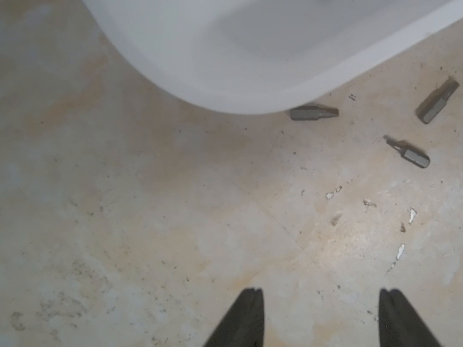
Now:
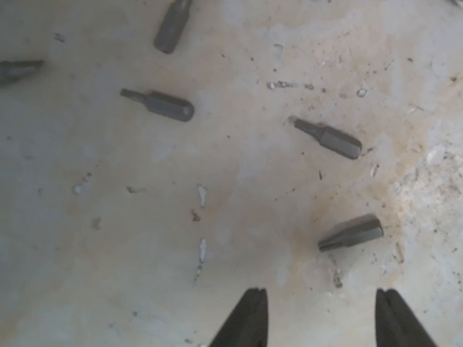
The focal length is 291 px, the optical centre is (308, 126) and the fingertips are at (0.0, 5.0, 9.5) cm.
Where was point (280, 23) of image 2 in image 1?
out of view
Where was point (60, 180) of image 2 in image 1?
[319, 187]
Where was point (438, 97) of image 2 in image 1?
out of view
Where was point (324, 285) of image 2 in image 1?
out of view
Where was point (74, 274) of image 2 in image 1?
[306, 252]
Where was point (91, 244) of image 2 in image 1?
[325, 234]
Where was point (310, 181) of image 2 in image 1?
out of view
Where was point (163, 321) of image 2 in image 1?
[356, 295]
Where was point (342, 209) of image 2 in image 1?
out of view
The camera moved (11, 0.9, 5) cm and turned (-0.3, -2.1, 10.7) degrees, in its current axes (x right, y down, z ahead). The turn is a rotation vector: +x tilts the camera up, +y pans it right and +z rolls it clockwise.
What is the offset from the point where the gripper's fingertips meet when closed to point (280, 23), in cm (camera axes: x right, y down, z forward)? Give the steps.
Same point in image 1: out of view, so can't triangulate
Depth by eye ≈ 9.8 cm
Right of the camera ≈ -0.9 cm
Down from the camera ≈ -3.2 cm
Offset = (right, down, depth) − fingertips = (-0.9, -3.2, 9.8) − (0.0, 5.0, 9.5) = (-0.9, -8.2, 0.3) cm
Would the fingertips close on that exact spot? no
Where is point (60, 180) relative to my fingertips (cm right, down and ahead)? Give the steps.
Same point in image 1: (319, 187)
Lens distortion: small
With the camera's turn undone = (319, 187) rotated by (0.3, 2.1, -10.7) degrees = (341, 181)
Shift in x = 341 − 60 = 281 px
Pixels from centre = 341 − 308 = 33 px
Depth = (focal length × move right − pixels from centre × move ahead) / shift = (291 × 11 − 33 × 5) / 281 = (3201 − 165) / 281 = 3036 / 281 = 10.8 cm
Right of the camera = (x − centre x) × depth / focal length = (60 − 308) × 10.8 / 291 = -9.2 cm
Down from the camera = (y − centre y) × depth / focal length = (180 − 126) × 10.8 / 291 = 2.0 cm
Offset = (right, down, depth) − fingertips = (-9.2, 2.0, 10.8) − (0.0, 5.0, 9.5) = (-9.2, -3.0, 1.3) cm
Would the fingertips close on that exact spot? no
